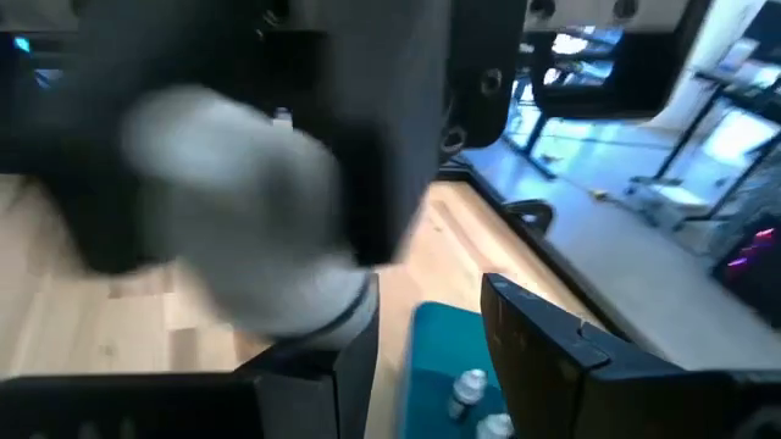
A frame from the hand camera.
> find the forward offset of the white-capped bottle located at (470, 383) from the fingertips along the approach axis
roughly 0.126 m
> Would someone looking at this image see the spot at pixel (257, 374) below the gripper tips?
yes
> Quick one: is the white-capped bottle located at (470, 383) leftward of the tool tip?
no
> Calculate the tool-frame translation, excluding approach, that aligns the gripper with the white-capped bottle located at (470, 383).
0.040 m to the right, 0.151 m down
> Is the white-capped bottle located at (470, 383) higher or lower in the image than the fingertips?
lower
